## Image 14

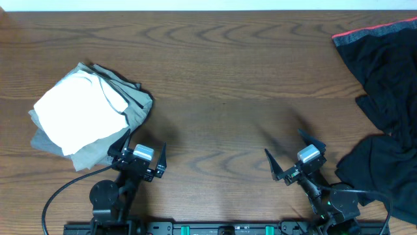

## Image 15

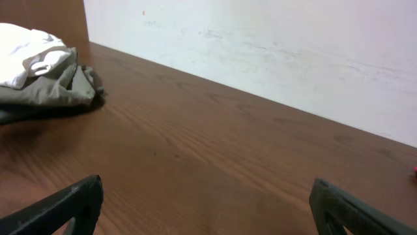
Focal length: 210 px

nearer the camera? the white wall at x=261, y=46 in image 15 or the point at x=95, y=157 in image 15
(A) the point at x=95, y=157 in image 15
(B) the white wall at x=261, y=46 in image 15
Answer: A
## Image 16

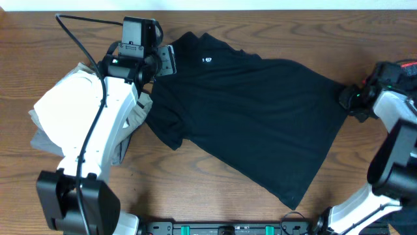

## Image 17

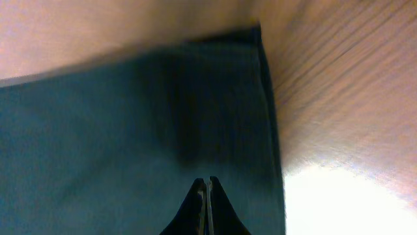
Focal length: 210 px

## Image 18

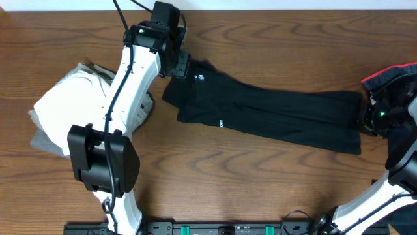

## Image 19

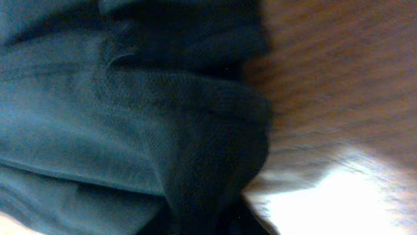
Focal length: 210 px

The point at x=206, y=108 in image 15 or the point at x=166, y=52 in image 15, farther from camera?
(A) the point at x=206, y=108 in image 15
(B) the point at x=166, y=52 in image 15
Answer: B
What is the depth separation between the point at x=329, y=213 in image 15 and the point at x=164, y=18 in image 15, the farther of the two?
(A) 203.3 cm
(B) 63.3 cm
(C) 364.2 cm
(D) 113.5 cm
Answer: B
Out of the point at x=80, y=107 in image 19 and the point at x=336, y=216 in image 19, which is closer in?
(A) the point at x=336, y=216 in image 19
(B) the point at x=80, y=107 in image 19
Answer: A
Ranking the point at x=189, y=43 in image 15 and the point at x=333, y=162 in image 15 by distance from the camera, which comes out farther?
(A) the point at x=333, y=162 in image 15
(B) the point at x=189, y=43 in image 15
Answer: B
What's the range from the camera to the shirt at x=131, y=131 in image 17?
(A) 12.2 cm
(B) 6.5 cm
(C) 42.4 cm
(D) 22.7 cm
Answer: A
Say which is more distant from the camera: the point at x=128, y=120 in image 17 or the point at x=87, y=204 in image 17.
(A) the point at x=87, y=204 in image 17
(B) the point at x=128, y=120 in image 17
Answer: A
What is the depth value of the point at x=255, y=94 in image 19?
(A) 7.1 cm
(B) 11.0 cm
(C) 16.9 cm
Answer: A
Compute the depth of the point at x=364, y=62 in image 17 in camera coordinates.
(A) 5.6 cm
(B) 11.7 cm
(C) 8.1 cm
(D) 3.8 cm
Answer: C
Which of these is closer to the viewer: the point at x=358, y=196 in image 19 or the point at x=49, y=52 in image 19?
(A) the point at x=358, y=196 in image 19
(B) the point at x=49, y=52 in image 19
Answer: A
